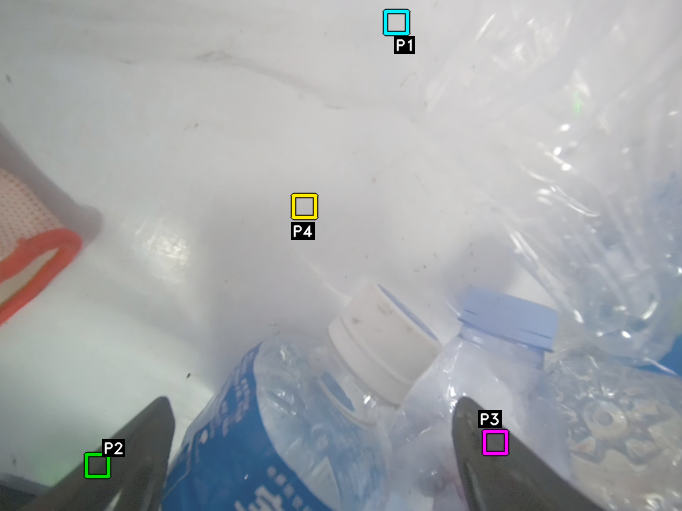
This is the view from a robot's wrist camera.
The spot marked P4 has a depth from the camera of 4.3 inches.
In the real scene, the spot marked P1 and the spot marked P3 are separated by 4.8 inches, point to point.
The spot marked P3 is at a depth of 3.2 inches.
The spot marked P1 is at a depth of 3.8 inches.
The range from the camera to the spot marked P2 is 2.4 inches.
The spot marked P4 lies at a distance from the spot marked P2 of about 3.5 inches.
